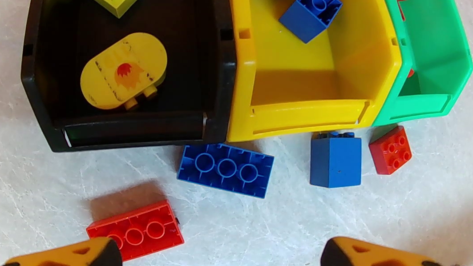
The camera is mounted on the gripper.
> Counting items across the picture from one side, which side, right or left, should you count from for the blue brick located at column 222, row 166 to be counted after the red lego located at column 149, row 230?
left
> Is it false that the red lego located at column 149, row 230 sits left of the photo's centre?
no
